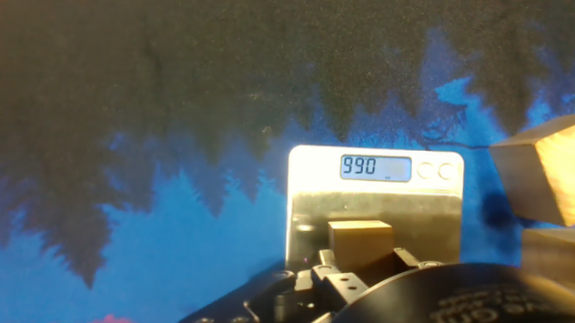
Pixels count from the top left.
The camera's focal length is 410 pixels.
- the spot at (x=125, y=94) camera depth: 25.6 cm.
- the spot at (x=525, y=98) camera distance: 25.8 cm.
- camera-to-spot at (x=309, y=45) distance: 25.6 cm.
- distance camera to the spot at (x=477, y=116): 25.8 cm.
- estimated depth of the spot at (x=344, y=163): 24.7 cm.
- the spot at (x=140, y=170) camera depth: 25.7 cm.
- Euclidean the spot at (x=525, y=98)–the spot at (x=297, y=58): 14.5 cm.
- the spot at (x=297, y=58) observed depth: 25.6 cm.
